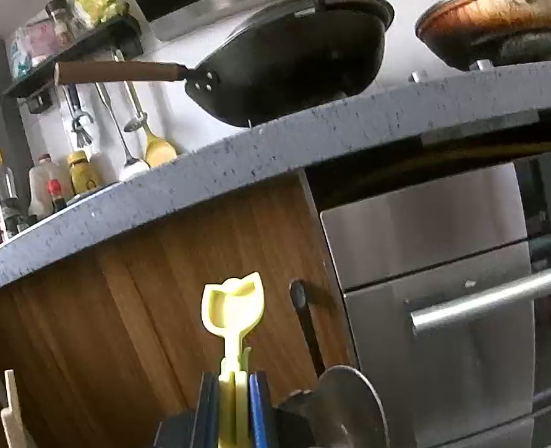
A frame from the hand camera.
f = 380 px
measured depth of the steel oven at (545, 290): 28.1 cm
distance camera to the wooden stick at (16, 432): 10.3 cm
the pale yellow plastic utensil at (234, 315) farther than the steel spoon at (350, 420) by: 3.3 cm
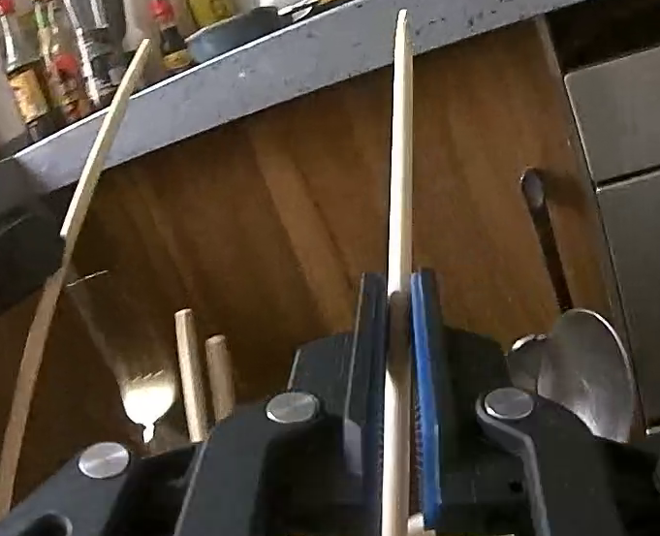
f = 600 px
measured depth of the spot at pixel (272, 412): 8.6 cm
distance camera to the spot at pixel (447, 1): 30.8 cm
the spot at pixel (124, 239) farther than the spot at pixel (529, 330) by: 9.9 cm
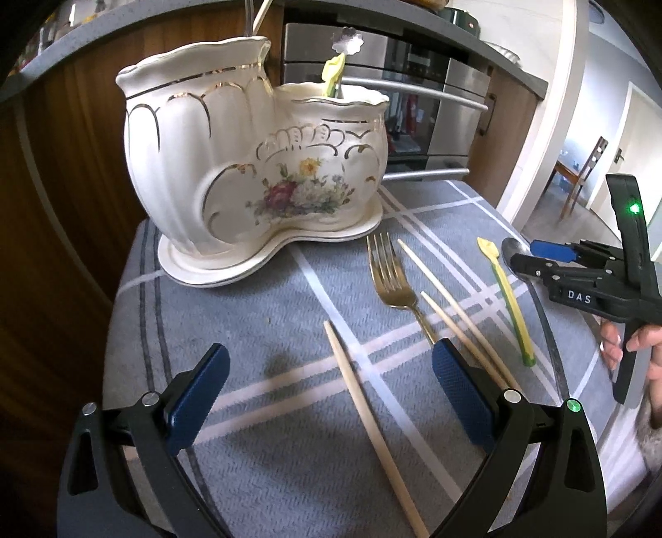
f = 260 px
measured depth of the white flowered ceramic utensil holder at (248, 166): 11.1 cm
distance camera to the yellow spoon at (333, 75): 15.5 cm
the gold fork at (391, 282) farther than the spot at pixel (204, 198) by: 8.0 cm
